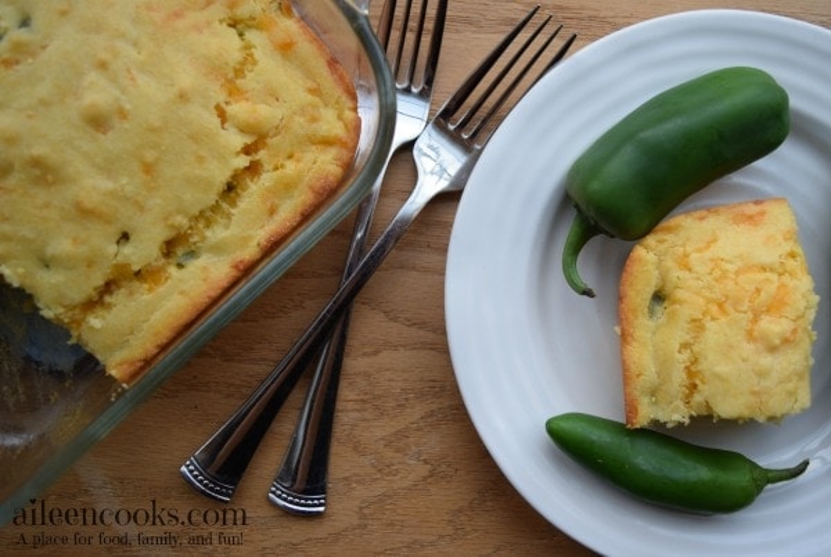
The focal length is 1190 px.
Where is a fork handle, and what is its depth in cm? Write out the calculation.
Pixel: (324, 390)
Edge pixels: (294, 511), (394, 140)
Span in the image = √((394 - 294)² + (511 - 140)²) = 384 px
Actual span ≈ 12.6 cm
Depth = focal length × actual span / span in the image = 1190 × 12.6 / 384 = 39.0 cm
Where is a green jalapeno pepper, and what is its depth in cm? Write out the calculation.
Pixel: (665, 466)
Edge pixels: (546, 430), (795, 477)
Span in the image = √((795 - 546)² + (477 - 430)²) = 253 px
Actual span ≈ 7.9 cm
Depth = focal length × actual span / span in the image = 1190 × 7.9 / 253 = 37.2 cm
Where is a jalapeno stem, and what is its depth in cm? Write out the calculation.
Pixel: (574, 250)
Edge pixels: (575, 291), (579, 211)
Span in the image = √((579 - 575)² + (291 - 211)²) = 80 px
Actual span ≈ 2.5 cm
Depth = focal length × actual span / span in the image = 1190 × 2.5 / 80 = 37.2 cm
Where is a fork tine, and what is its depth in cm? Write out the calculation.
Pixel: (517, 76)
Edge pixels: (464, 135), (561, 25)
Span in the image = √((561 - 464)² + (135 - 25)²) = 147 px
Actual span ≈ 4.8 cm
Depth = focal length × actual span / span in the image = 1190 × 4.8 / 147 = 38.9 cm
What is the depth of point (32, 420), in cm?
37.1
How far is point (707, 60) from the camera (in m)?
0.384
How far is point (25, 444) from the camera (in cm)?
37.0
